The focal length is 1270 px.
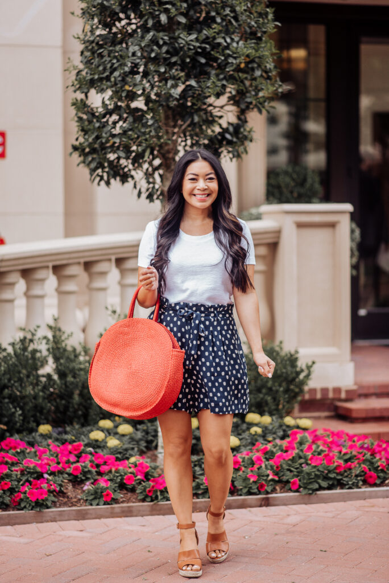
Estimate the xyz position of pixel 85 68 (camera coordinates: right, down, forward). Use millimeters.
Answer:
(-703, -1430, 8179)

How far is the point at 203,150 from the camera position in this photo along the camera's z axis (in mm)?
6086

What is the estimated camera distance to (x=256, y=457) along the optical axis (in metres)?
7.94

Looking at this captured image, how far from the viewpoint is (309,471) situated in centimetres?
774

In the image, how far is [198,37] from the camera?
763cm

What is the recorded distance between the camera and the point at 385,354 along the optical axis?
13.0m

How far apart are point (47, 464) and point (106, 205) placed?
5508 millimetres

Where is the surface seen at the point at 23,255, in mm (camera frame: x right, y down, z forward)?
(-1223, -258, 9113)

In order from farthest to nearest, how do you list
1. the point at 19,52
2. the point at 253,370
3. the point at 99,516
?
the point at 19,52
the point at 253,370
the point at 99,516

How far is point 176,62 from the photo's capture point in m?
7.67

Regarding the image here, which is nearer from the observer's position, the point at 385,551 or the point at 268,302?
the point at 385,551

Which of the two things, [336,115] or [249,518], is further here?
[336,115]

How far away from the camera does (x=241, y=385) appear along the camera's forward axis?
6.01 meters

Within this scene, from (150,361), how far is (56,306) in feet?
21.7

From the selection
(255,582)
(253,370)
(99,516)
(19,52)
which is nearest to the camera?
(255,582)

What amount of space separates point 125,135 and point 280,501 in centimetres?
244

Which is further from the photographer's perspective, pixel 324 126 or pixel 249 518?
pixel 324 126

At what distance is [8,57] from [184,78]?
5.11 metres

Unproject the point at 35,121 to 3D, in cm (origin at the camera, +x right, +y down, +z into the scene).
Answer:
(-157, -167, 1255)

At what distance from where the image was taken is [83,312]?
35.7 ft

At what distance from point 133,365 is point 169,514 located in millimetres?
2005

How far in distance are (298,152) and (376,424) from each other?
5210 mm

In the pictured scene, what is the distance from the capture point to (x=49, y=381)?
9009mm
